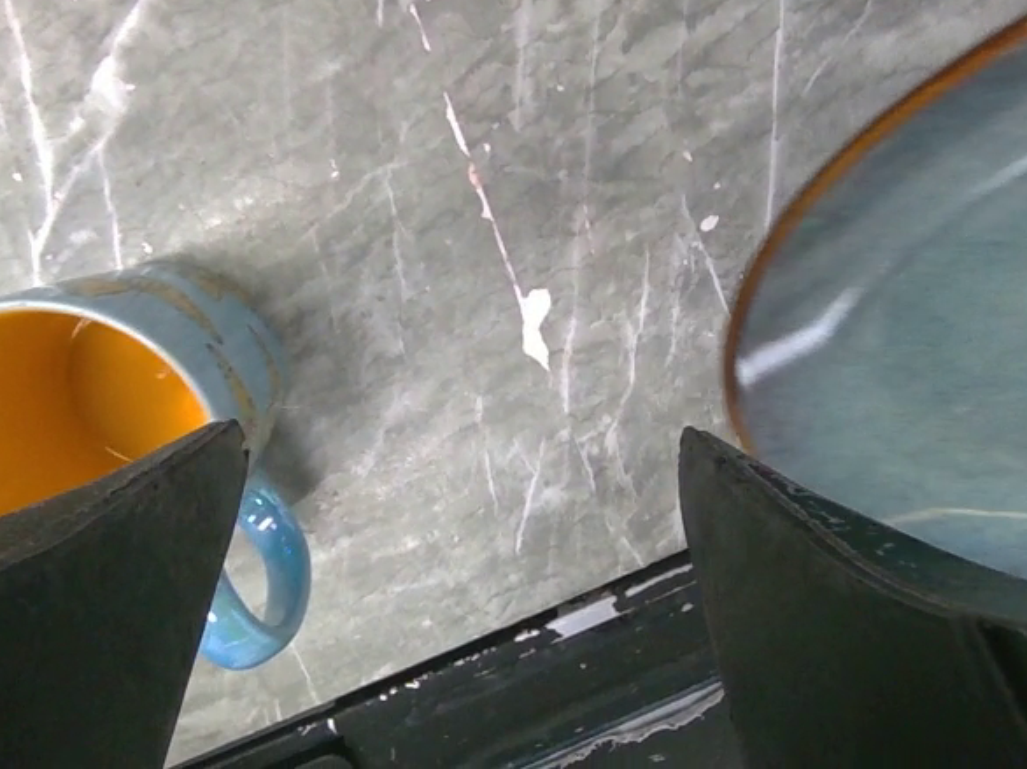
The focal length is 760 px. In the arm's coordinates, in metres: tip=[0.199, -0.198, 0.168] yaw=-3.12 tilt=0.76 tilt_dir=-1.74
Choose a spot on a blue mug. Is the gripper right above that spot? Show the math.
Blue mug: at (70, 373)
Where the gripper would land: (406, 342)
Error right in the picture ≈ -0.122 m
Error up in the picture ≈ -0.008 m
Picture right, in the arm's axes = (cos(yaw), sin(yaw)) = (cos(-3.12), sin(-3.12)) = (-1.000, -0.022)
Picture up, in the arm's axes = (-sin(yaw), cos(yaw)) = (0.022, -1.000)
Move = error right × picture right + error up × picture up = -0.122 × (-1.000, -0.022) + (-0.008) × (0.022, -1.000) = (0.122, 0.011) m
Goal = tip + move = (0.199, -0.198) + (0.122, 0.011) = (0.321, -0.187) m
Distance to move = √(0.122² + 0.011²) = 0.122 m
Lined up (within 0.02 m)? 0.122 ≥ 0.02, so no
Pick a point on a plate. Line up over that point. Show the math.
Plate: at (978, 370)
Where the gripper would land: (406, 342)
Error right in the picture ≈ 0.125 m
Error up in the picture ≈ 0.009 m (measured in the arm's xy plane; from this camera angle, the point appears below the landing spot)
Picture right, in the arm's axes = (cos(yaw), sin(yaw)) = (cos(-3.12), sin(-3.12)) = (-1.000, -0.022)
Picture up, in the arm's axes = (-sin(yaw), cos(yaw)) = (0.022, -1.000)
Move = error right × picture right + error up × picture up = 0.125 × (-1.000, -0.022) + 0.009 × (0.022, -1.000) = (-0.125, -0.012) m
Goal = tip + move = (0.199, -0.198) + (-0.125, -0.012) = (0.074, -0.210) m
Distance to move = √((-0.125)² + (-0.012)²) = 0.126 m
Lined up to begin with (within 0.02 m)? 0.126 ≥ 0.02, so no
